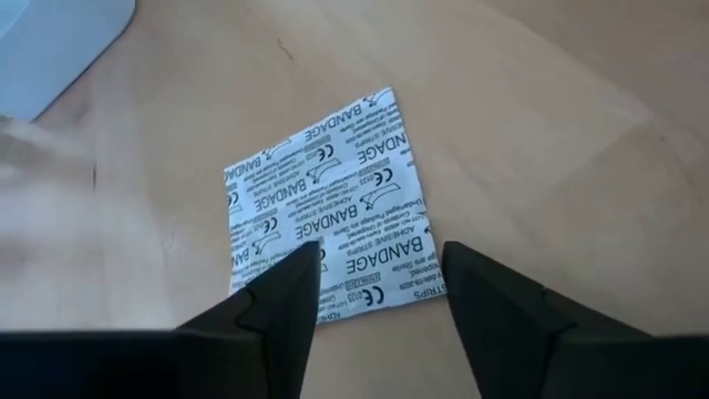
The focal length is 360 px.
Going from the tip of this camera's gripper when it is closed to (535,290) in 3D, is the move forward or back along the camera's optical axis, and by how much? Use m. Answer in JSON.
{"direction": "back", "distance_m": 0.035}

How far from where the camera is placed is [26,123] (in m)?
0.30

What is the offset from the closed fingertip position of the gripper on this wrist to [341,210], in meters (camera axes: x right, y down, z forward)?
(-0.014, -0.015, 0.009)

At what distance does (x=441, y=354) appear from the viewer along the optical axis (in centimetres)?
9.2

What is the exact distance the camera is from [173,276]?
0.15 meters

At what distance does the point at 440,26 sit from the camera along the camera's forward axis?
0.392 feet

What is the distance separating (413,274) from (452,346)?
0.82 inches

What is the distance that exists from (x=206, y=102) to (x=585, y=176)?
16.0 centimetres

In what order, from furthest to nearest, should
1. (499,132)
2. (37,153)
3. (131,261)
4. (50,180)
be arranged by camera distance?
(37,153) → (50,180) → (131,261) → (499,132)

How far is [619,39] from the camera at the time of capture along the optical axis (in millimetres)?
91

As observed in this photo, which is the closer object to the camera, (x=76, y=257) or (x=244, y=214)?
(x=244, y=214)

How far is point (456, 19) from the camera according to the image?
117 millimetres

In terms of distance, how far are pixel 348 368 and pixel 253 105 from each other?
0.11 meters

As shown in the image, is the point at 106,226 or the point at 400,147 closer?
the point at 400,147

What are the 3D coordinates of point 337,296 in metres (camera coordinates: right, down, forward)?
(-0.005, 0.030, 0.111)

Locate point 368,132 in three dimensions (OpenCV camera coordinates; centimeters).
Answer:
(0.5, -2.2, 12.2)

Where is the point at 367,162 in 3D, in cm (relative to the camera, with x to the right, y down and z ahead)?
(0.5, -1.2, 11.9)

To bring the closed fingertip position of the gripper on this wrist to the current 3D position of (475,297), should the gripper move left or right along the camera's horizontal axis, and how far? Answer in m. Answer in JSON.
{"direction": "right", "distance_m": 0.019}

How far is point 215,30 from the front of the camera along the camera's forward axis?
0.621ft

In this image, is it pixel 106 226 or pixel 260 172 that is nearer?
pixel 260 172

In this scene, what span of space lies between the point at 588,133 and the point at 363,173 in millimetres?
63

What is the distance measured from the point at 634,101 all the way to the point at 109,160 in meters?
0.24

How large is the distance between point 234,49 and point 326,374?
15.2cm

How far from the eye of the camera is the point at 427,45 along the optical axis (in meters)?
0.12

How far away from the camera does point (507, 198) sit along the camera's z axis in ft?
0.31

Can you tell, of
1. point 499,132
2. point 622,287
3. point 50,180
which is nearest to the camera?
point 622,287

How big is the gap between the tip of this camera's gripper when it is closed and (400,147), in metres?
0.04
